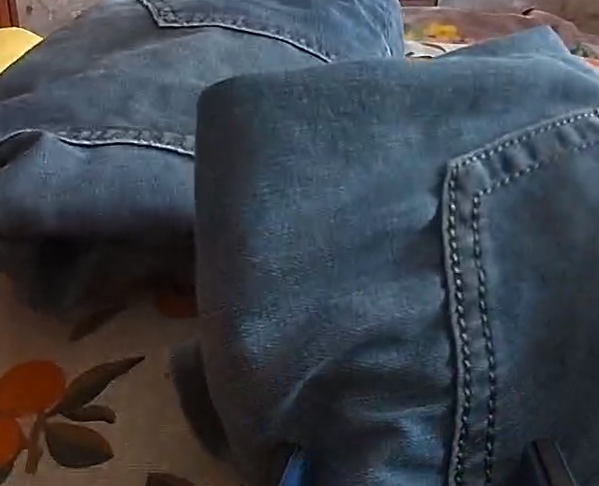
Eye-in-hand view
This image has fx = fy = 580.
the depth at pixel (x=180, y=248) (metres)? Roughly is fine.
0.17 m.

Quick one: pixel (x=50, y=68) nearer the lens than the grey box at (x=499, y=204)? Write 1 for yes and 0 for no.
I can't tell, because I don't see any grey box.

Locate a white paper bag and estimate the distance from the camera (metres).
I can't tell, because I don't see any white paper bag.

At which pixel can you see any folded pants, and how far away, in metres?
(x=523, y=292), 0.12 m

